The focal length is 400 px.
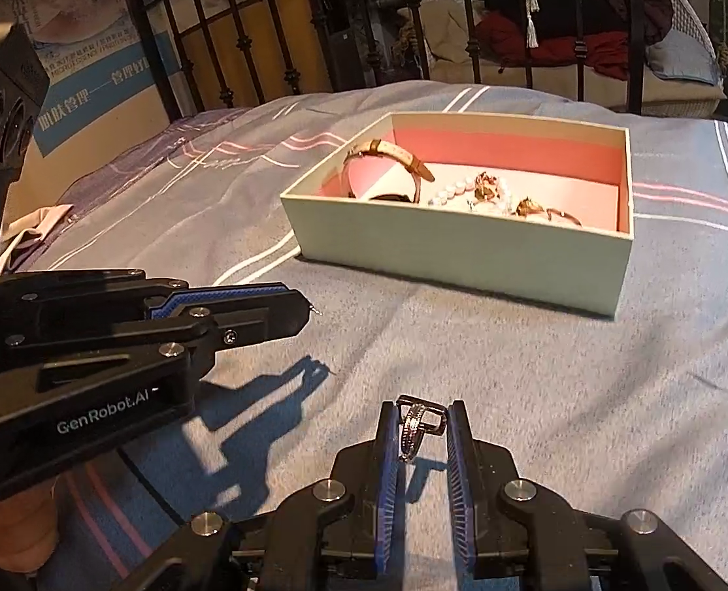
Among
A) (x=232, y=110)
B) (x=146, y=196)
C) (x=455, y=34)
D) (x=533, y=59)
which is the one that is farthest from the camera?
(x=455, y=34)

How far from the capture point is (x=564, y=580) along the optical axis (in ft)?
0.15

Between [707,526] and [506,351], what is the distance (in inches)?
4.54

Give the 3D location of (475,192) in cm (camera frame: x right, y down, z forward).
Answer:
(8.0, -7.6, 28.0)

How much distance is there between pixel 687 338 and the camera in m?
0.14

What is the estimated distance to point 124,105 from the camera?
36.41 inches

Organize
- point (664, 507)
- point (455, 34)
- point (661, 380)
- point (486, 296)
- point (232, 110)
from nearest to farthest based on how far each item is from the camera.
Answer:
point (664, 507) < point (661, 380) < point (486, 296) < point (232, 110) < point (455, 34)

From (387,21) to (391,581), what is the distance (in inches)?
94.49

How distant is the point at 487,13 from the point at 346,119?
1.31 meters

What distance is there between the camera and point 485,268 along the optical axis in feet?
0.64

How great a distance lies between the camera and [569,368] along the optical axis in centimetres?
15.3

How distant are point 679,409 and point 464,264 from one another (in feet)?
0.41

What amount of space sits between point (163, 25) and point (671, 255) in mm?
1375

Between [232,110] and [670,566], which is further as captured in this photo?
[232,110]

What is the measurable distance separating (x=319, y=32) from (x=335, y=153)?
0.73 metres

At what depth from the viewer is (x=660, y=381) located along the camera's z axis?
0.415 feet

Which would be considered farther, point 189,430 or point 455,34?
point 455,34

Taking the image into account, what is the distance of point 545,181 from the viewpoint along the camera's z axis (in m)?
0.28

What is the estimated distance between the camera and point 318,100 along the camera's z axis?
0.56m

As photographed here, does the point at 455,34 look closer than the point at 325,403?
No

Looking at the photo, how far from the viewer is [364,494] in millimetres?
76

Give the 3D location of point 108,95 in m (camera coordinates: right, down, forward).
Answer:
(-0.744, -0.563, 0.868)

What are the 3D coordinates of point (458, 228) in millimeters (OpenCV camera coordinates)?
(45, -32, 187)
